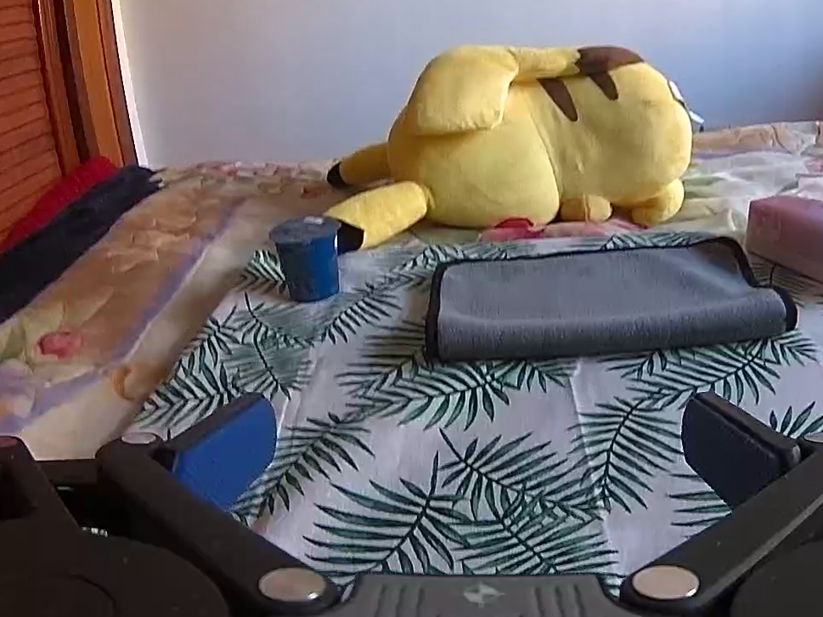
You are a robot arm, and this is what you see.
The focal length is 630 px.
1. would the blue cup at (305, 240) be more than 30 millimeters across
yes
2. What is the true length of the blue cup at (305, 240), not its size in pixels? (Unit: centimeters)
I'd put the blue cup at (305, 240) at 8.1 centimeters.
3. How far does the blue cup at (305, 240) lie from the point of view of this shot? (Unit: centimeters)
Depth: 55.9 centimeters.
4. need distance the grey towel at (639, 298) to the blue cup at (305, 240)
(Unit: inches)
Estimated: 11.8 inches.
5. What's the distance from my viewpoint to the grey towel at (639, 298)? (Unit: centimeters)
It's 52.7 centimeters away.
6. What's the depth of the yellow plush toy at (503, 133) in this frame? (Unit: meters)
Around 0.742 meters.
